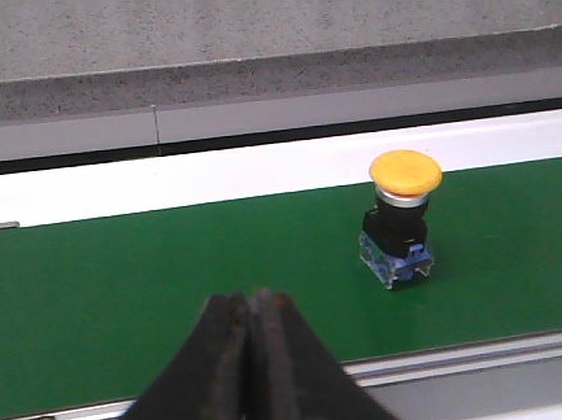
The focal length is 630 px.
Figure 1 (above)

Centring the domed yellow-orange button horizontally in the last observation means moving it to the left.
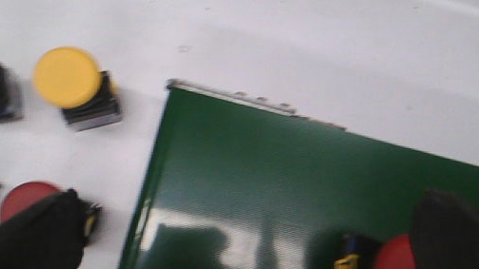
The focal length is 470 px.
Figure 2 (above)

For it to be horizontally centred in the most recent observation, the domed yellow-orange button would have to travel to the right.
